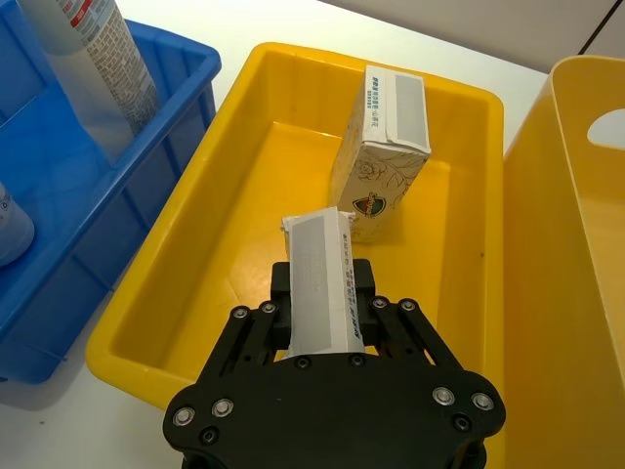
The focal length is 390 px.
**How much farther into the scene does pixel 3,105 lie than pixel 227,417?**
roughly 7.4 inches

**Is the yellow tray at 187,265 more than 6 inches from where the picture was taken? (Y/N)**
Y

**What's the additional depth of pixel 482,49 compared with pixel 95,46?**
roughly 8.1 inches

